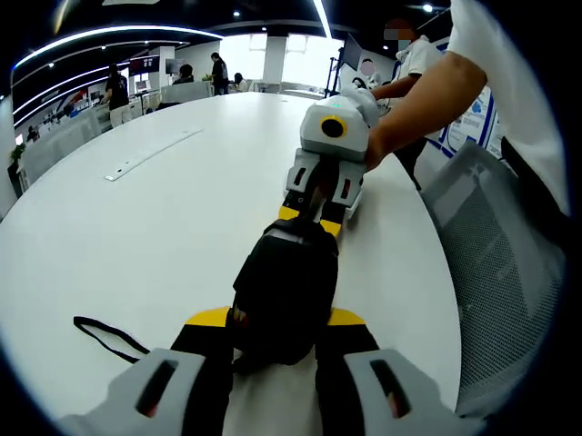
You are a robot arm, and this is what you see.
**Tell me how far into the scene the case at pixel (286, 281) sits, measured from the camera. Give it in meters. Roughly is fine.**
0.07

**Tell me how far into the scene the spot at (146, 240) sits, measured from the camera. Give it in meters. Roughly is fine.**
0.17

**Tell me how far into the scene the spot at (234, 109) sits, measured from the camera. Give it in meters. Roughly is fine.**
0.72

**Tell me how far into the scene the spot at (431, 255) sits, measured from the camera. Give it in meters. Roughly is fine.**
0.21

